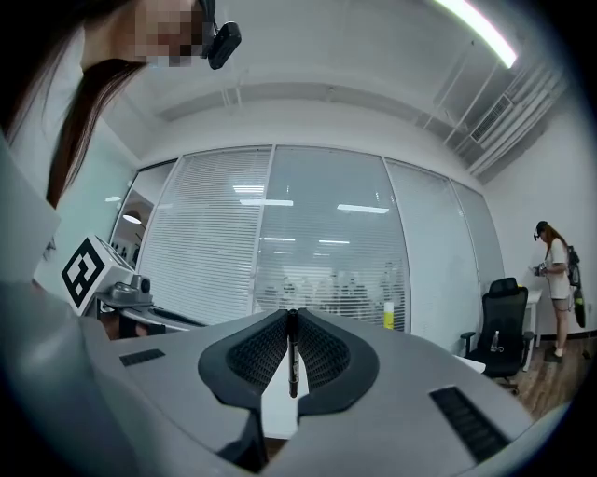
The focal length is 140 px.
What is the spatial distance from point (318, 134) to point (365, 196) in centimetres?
81.8

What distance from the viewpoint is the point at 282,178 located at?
1065mm

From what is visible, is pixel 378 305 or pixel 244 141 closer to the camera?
pixel 378 305

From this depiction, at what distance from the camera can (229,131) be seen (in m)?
1.239

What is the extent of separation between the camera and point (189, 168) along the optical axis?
112.2 cm

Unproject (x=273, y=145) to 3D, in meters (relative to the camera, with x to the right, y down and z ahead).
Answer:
(-0.230, -0.865, 1.162)

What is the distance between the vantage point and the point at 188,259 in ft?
2.782

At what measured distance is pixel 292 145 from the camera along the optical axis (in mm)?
1174

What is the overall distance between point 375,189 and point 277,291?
3.554ft

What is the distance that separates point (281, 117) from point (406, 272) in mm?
1955

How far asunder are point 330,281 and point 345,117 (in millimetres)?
1885

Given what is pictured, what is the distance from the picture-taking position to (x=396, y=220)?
966mm

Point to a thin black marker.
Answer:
(292, 359)

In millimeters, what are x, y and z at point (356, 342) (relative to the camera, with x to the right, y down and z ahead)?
(29, 51, 57)

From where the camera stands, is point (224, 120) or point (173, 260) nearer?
point (173, 260)

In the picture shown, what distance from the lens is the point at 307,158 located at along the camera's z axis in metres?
1.141

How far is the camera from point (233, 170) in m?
1.099

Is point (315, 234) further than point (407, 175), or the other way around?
point (407, 175)
